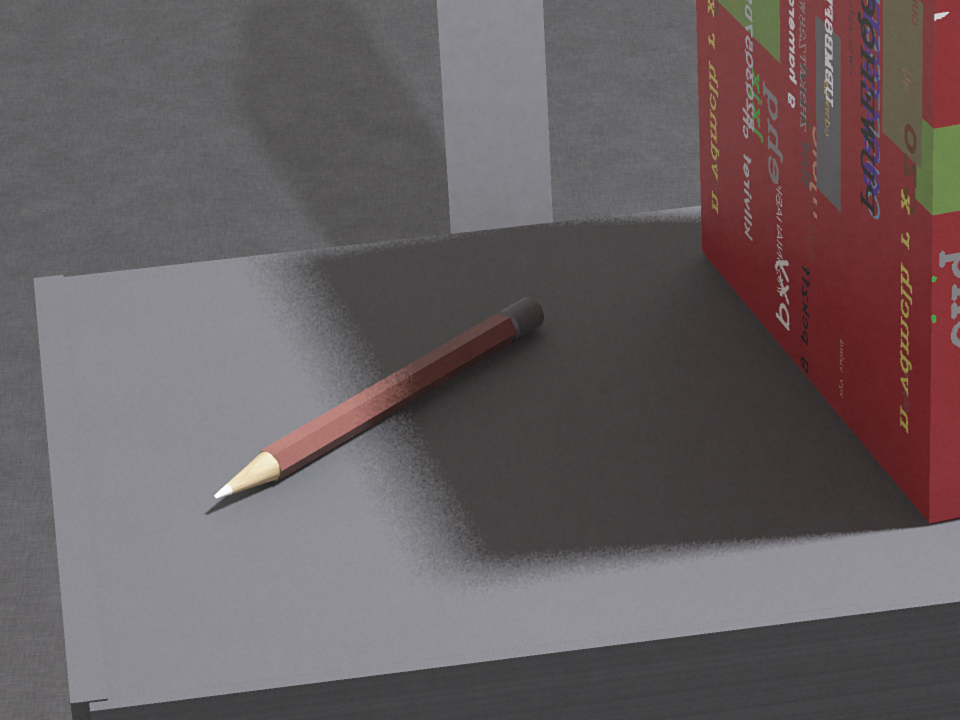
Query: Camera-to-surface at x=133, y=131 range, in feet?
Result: 15.2
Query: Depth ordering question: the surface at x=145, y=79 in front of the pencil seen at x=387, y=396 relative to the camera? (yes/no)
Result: no
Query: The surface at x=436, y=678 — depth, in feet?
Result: 2.5
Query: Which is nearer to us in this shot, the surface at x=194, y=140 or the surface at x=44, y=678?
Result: surface at x=44, y=678
